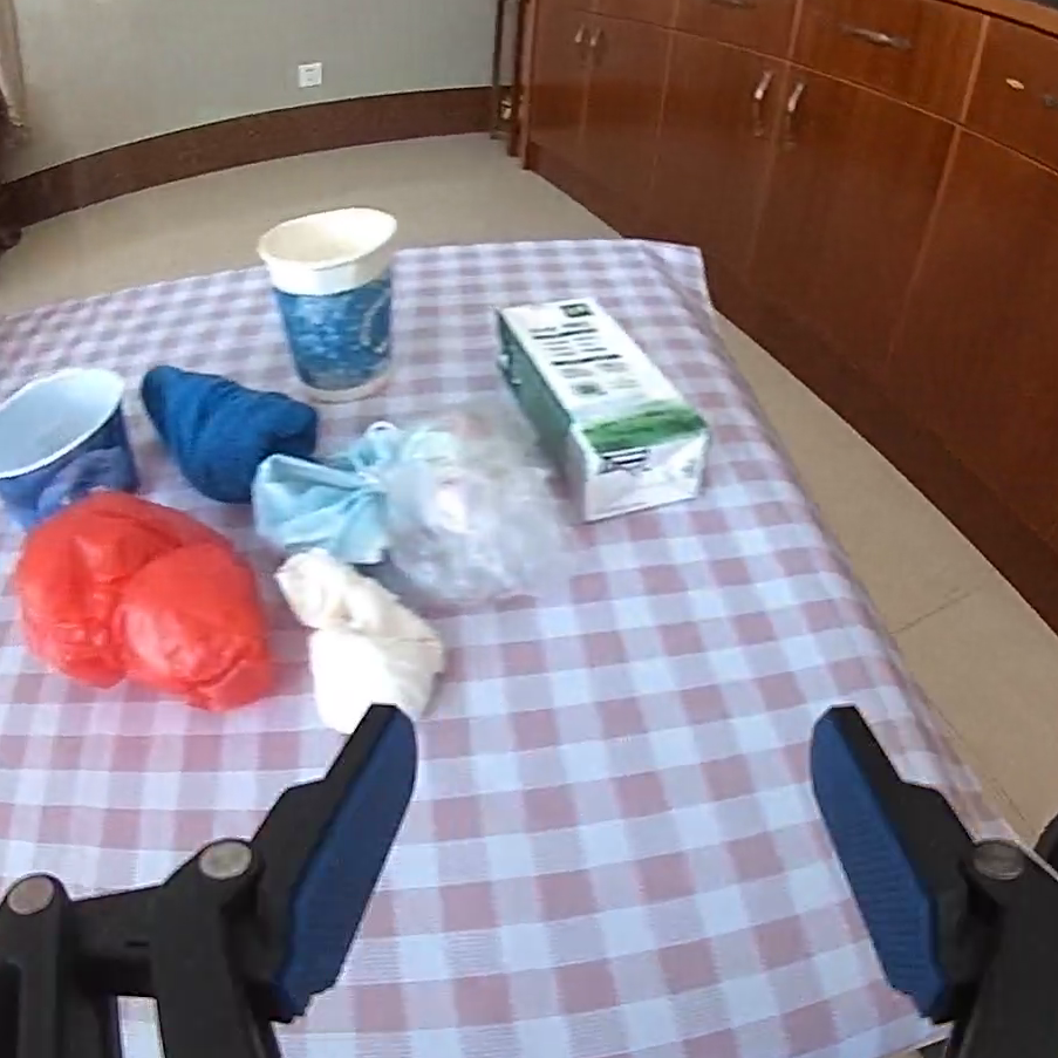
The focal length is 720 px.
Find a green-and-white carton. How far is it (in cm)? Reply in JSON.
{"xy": [603, 408], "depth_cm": 29.0}
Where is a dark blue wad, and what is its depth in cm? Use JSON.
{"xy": [223, 430], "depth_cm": 25.7}
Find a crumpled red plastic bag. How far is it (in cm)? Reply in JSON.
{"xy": [140, 601], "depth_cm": 19.3}
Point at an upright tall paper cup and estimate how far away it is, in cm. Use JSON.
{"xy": [333, 304], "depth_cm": 30.0}
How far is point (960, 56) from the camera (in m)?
0.715
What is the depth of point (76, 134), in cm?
165.5
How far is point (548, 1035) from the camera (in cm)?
15.7
